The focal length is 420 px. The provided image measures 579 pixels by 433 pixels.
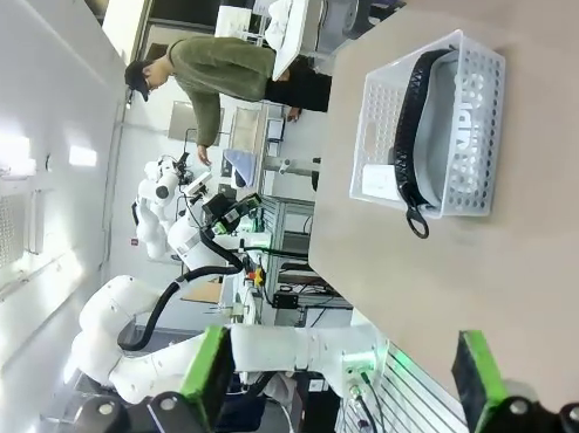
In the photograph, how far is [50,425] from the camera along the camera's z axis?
115.21 inches

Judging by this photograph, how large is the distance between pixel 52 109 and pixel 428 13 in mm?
3576

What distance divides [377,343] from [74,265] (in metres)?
4.047

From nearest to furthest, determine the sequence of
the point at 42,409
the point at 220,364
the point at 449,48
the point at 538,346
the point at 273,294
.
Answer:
1. the point at 220,364
2. the point at 538,346
3. the point at 449,48
4. the point at 273,294
5. the point at 42,409

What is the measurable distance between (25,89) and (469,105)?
3.245 meters

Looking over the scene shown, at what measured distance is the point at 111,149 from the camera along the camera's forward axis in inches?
223.79

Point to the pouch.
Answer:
(443, 142)

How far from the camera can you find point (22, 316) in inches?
110.27

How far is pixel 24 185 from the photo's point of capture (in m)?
2.840

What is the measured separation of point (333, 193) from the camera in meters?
1.018

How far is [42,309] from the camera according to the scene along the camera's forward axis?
322.5 cm

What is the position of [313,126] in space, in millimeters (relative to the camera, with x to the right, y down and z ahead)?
(254, -968, 4497)

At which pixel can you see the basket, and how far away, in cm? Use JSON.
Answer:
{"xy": [476, 117], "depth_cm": 42.4}

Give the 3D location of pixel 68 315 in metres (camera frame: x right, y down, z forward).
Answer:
(-2.287, 1.019, 3.891)

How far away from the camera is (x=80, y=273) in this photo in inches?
171.51

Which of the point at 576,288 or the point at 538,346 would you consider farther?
the point at 538,346

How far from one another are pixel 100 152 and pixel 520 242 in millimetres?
5426

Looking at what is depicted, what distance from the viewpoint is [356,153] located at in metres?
0.689

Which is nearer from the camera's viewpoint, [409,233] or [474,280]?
[474,280]
